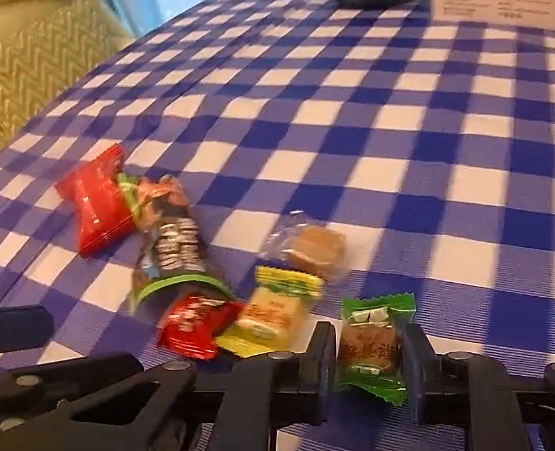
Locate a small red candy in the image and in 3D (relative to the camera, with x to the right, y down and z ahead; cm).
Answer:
[195,322], at (-3.3, 3.8, 18.4)

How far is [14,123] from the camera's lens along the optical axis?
1027 millimetres

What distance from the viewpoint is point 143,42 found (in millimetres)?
549

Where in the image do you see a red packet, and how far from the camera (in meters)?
[95, 200], 0.262 meters

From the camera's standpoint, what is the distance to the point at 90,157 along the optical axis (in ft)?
1.158

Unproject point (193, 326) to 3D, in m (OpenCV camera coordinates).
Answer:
(-0.034, 0.039, 0.182)

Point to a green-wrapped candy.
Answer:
(372, 343)

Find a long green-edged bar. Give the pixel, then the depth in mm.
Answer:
(172,248), 216 mm

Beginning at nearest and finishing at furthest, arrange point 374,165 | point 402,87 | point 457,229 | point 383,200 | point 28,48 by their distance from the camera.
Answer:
point 457,229 → point 383,200 → point 374,165 → point 402,87 → point 28,48

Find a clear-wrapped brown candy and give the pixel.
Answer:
(309, 248)

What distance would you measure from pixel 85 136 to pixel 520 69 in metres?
0.356

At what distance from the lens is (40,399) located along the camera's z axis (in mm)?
112

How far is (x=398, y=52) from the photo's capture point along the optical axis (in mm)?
374

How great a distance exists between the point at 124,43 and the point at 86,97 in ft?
3.007

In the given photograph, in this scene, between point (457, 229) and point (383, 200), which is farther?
point (383, 200)

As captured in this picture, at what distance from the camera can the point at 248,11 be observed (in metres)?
0.556

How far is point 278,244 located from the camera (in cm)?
23.5

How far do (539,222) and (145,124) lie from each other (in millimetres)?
292

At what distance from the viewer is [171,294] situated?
8.93 inches

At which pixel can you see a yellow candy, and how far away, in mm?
(270,312), 191 mm

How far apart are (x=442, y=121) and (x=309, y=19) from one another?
26.6 cm

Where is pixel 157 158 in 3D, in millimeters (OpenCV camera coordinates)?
(-85, -46, 325)

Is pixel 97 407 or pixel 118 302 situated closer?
pixel 97 407
